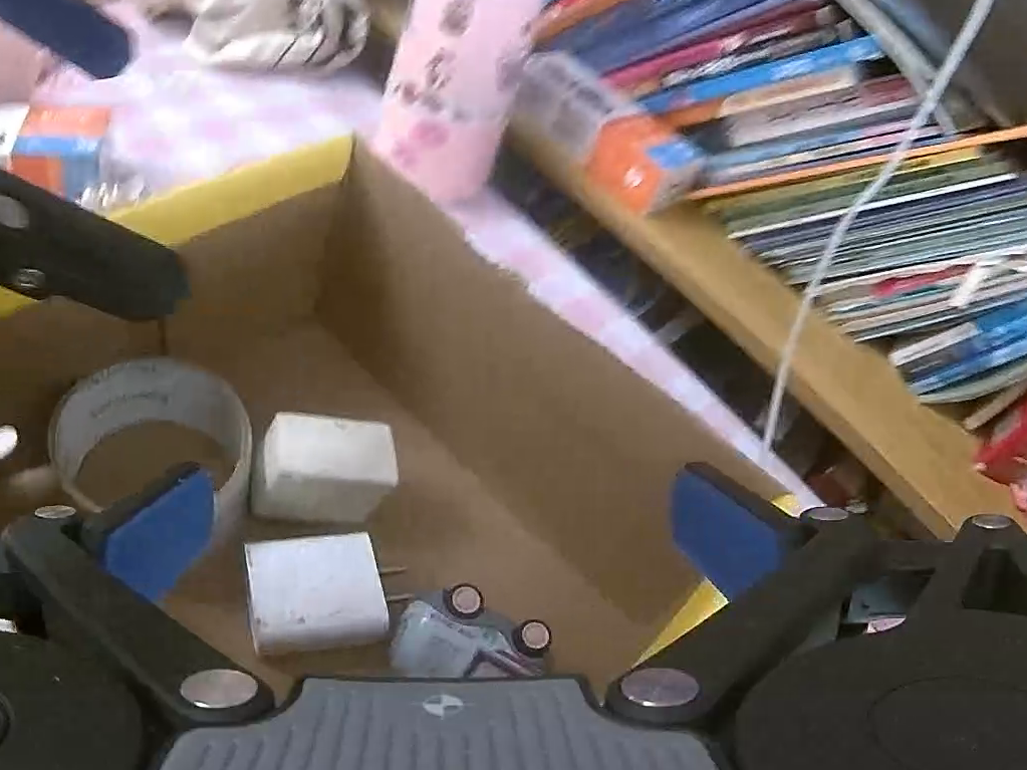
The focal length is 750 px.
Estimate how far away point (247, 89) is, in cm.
56.4
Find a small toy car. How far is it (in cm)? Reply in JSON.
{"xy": [464, 633], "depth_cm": 25.1}
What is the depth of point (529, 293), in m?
0.288
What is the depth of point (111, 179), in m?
0.448
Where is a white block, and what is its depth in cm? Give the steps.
Position in the image: (323, 463)
Edge pixels: (257, 464), (398, 480)
Size in the image = sqrt((398 - 257)^2 + (480 - 464)^2) = 142 px
Actual size ≈ 5.7 cm
Depth = focal length * actual size / size in the image = 750 * 5.7 / 142 = 30.1 cm
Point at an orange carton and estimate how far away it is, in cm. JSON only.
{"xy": [62, 142], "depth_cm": 40.2}
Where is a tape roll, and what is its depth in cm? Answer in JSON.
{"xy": [143, 408], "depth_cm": 31.5}
